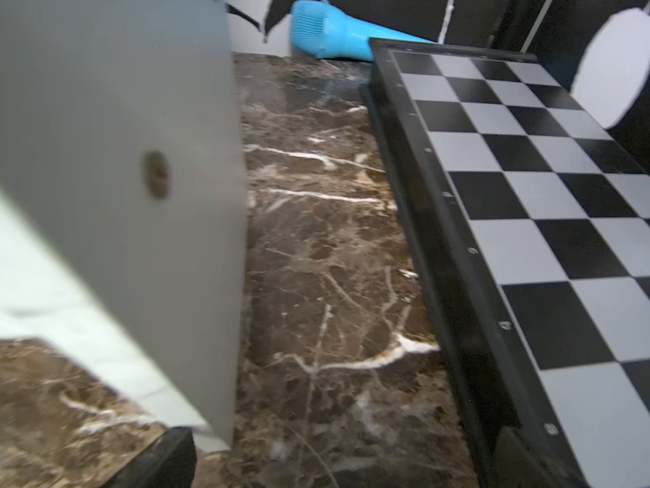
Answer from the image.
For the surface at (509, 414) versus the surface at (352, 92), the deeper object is the surface at (352, 92).
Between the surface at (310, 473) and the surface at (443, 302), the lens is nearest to the surface at (310, 473).
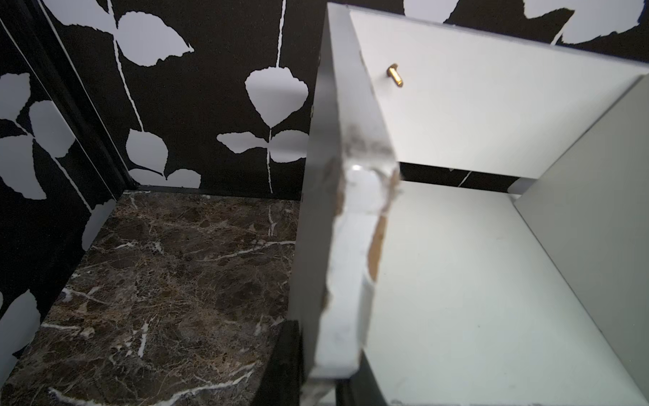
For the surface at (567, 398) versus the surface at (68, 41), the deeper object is the surface at (68, 41).
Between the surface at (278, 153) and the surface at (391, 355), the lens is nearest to the surface at (391, 355).
